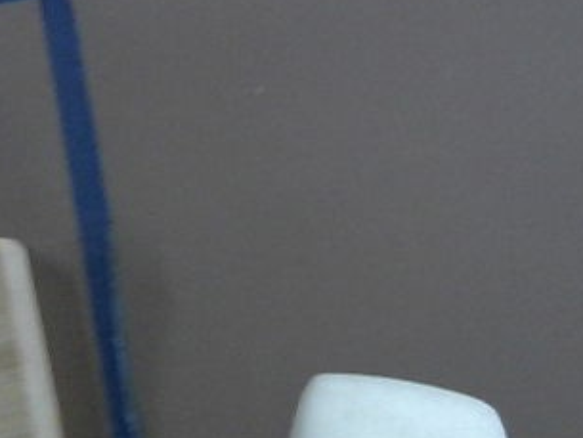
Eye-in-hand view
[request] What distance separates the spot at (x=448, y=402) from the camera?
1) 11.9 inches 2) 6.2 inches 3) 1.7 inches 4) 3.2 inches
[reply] 2
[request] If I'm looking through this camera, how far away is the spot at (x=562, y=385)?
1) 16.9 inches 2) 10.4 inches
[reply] 2
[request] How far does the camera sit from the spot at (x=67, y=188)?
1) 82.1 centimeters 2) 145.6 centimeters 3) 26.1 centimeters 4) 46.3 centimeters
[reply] 3
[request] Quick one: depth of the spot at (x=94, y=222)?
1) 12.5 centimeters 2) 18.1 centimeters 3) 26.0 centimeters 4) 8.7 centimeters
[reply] 3
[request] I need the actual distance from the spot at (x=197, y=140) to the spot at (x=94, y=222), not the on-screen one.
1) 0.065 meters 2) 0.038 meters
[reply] 2
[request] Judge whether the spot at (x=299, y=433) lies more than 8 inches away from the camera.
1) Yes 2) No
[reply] 2
